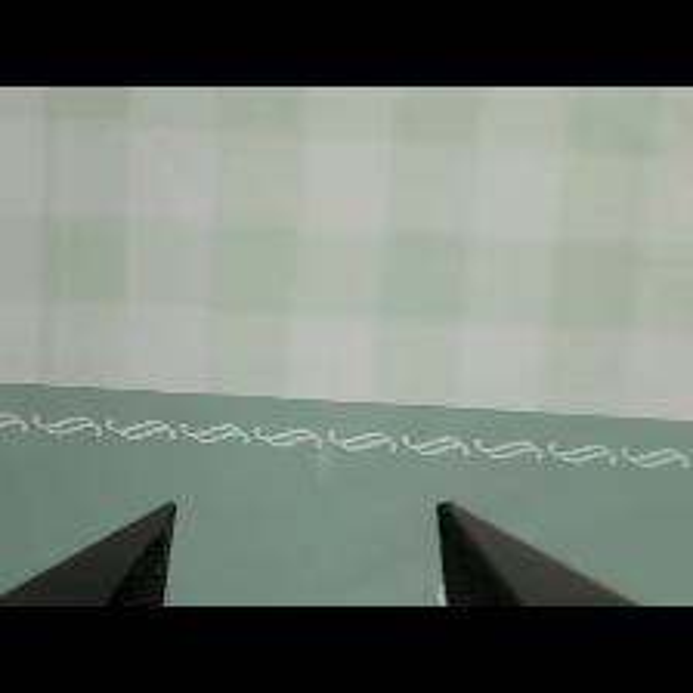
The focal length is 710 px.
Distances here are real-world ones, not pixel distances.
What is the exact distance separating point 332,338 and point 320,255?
0.134 ft

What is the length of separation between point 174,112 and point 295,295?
10.2 centimetres

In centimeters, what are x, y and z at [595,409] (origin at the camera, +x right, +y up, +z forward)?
(14.5, -1.2, 35.0)

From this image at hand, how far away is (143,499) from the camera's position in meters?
0.36

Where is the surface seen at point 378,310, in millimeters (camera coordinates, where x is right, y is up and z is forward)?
(38, 36, 345)

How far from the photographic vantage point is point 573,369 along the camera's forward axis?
0.35 meters

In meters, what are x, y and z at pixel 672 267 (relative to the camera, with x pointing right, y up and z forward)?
(0.178, 0.056, 0.340)

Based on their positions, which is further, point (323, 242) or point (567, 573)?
point (323, 242)

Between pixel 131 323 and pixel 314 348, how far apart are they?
90 mm

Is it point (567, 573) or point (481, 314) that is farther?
point (481, 314)

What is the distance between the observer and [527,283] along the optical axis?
13.48 inches

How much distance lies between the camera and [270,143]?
0.34 meters

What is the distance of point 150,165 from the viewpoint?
0.34 meters

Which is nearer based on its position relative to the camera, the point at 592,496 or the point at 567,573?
the point at 567,573

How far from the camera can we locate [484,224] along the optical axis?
33.9cm

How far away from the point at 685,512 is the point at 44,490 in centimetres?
32.0

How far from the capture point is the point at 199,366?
350 millimetres

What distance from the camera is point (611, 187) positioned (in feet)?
1.10

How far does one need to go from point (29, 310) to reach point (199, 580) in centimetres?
15.9

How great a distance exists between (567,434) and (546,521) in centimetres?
4.5

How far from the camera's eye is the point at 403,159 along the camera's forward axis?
1.100ft
